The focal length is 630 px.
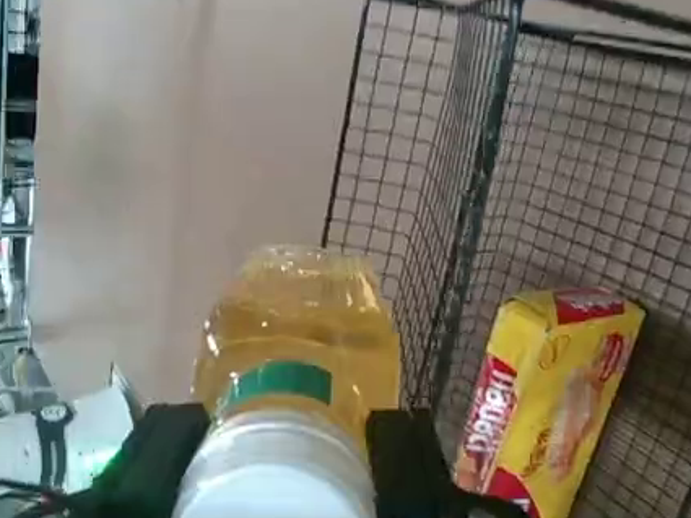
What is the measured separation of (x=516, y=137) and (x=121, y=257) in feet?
2.548

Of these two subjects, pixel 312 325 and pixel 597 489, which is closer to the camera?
pixel 312 325

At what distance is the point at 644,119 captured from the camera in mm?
369

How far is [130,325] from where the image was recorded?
1016 millimetres

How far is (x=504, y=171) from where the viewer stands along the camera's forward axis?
17.43 inches

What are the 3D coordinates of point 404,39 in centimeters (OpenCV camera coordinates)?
(4.8, -17.9, 50.7)

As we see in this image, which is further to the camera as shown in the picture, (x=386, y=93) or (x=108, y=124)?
(x=108, y=124)

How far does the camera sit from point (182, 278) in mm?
855

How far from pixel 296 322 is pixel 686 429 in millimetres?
296

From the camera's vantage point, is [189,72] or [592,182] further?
[189,72]

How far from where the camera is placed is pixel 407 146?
512 mm

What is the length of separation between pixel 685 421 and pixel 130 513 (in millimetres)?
348

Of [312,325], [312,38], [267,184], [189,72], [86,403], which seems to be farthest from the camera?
[86,403]

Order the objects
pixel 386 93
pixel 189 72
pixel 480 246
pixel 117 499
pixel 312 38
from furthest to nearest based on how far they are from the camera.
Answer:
pixel 189 72 → pixel 312 38 → pixel 386 93 → pixel 480 246 → pixel 117 499

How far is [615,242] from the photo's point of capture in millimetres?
387

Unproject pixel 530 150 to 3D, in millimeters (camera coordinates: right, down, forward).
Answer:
(125, -74, 426)

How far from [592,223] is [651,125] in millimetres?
67

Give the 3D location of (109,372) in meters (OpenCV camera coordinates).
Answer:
(-0.416, 0.200, 1.105)

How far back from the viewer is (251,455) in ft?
0.347

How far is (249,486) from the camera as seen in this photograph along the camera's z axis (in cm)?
10.4

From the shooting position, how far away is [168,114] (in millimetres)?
861

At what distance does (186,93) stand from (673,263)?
0.644 metres

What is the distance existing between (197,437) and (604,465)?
0.349 meters
